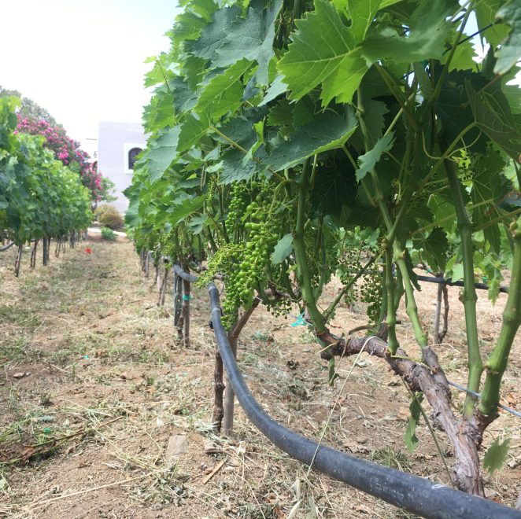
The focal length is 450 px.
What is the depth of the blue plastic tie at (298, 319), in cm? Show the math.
Opposite edges: (291, 323), (307, 323)
True size ~ 5.6 cm
Size in the image = 307 - 291 = 16 px
Depth = focal length * true size / size in the image = 450 * 5.6 / 16 = 157.5 cm
